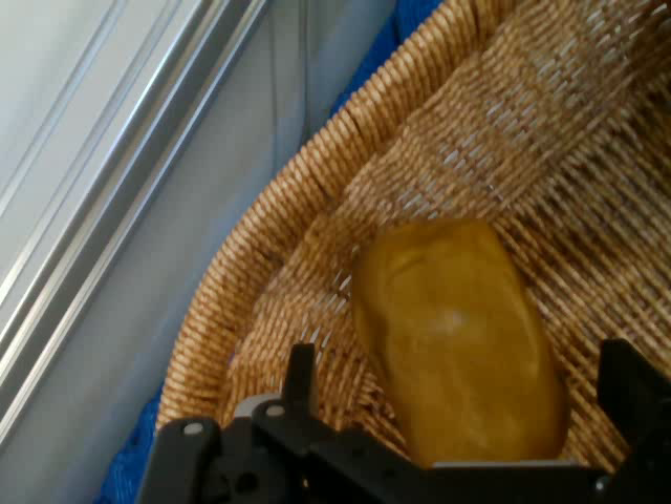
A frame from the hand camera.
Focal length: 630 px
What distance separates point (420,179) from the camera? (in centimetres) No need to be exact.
around 22 centimetres
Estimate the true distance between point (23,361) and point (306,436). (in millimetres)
around 289 millimetres
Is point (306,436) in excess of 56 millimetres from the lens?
yes
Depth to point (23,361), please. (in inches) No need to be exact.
around 14 inches
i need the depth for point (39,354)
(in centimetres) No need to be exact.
around 36 centimetres
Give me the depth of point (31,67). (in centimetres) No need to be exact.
around 37 centimetres
